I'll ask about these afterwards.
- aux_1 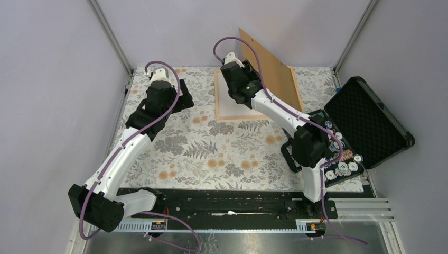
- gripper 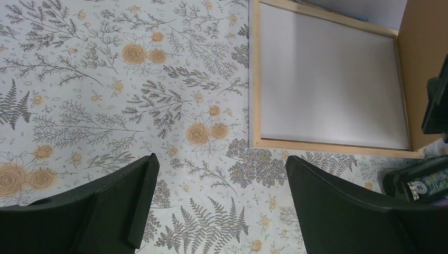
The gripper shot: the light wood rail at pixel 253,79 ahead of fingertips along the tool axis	288 mm
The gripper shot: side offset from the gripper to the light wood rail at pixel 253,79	Right 60 mm
